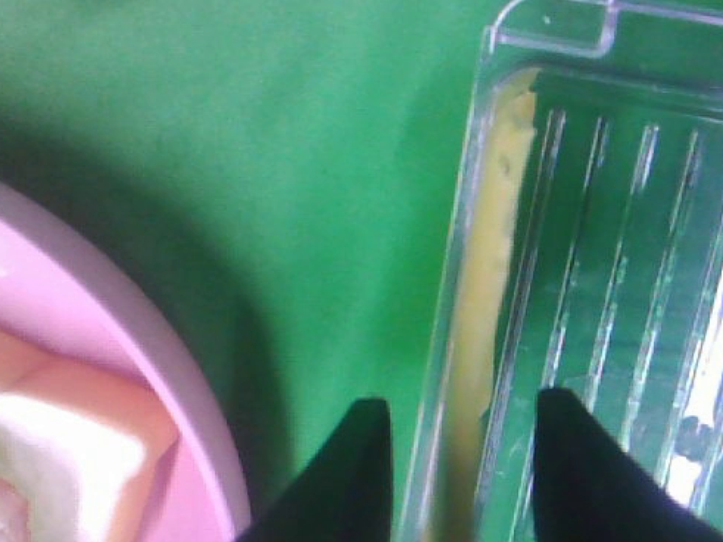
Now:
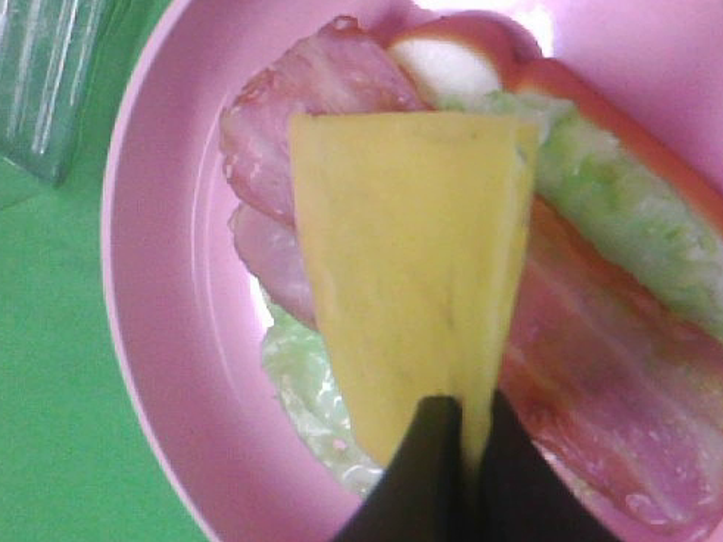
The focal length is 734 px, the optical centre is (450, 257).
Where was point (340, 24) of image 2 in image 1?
out of view
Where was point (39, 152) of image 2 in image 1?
out of view
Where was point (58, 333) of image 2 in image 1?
out of view
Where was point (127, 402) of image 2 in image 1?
out of view
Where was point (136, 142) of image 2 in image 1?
out of view
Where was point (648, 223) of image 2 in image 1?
out of view
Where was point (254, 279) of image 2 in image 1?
out of view
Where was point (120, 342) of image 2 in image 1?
out of view
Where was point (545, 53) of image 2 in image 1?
out of view
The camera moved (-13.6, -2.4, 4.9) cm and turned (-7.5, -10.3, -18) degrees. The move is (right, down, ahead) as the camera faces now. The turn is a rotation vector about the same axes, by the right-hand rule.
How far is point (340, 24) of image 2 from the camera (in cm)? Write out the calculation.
In image 1: out of view, so can't triangulate
Estimated depth ≈ 16.0 cm
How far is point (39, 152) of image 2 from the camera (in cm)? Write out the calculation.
In image 1: out of view, so can't triangulate
Estimated depth ≈ 22.9 cm
